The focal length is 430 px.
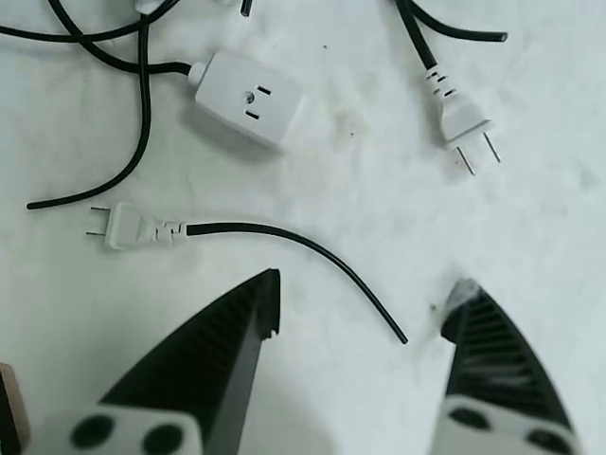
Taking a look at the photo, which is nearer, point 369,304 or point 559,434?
point 559,434

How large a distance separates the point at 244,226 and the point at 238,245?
0.01 meters

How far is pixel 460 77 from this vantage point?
204mm

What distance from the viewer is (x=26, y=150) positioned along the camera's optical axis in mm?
216

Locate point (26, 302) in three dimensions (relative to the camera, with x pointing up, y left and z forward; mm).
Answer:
(-39, 147, 220)

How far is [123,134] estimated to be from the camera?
213mm

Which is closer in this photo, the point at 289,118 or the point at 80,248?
the point at 289,118

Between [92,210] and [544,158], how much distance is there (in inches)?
8.81

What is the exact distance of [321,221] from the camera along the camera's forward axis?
0.694 feet

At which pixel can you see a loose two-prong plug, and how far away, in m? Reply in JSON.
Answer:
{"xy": [127, 227], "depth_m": 0.203}

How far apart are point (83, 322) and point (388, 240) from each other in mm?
161

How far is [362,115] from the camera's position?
0.681ft

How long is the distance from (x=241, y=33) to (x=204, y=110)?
0.146 ft

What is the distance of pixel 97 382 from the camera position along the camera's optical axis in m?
0.22

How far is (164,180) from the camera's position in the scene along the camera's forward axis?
21.4 cm

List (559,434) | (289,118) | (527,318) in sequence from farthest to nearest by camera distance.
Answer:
(527,318), (289,118), (559,434)

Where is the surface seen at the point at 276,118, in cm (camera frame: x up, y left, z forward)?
(4.9, 1.6, 18.9)

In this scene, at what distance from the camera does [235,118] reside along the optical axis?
19.1cm

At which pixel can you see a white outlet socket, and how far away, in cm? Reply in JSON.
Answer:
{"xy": [248, 97], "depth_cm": 19.1}
